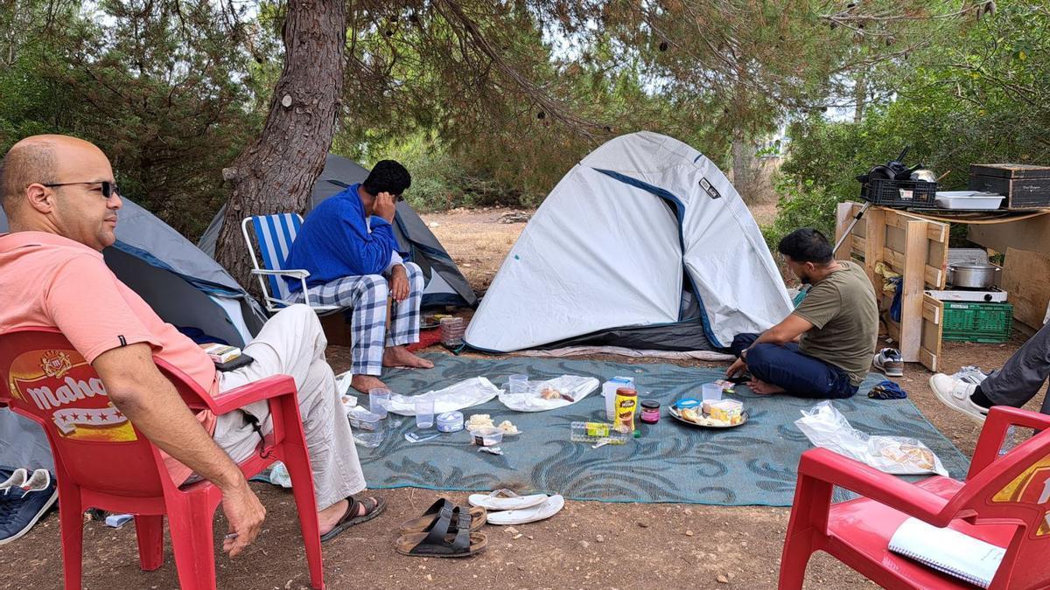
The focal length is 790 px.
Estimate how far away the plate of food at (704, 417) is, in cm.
360.4
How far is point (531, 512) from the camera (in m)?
2.730
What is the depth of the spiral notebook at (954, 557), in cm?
163.0
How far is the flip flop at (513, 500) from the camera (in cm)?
281.1
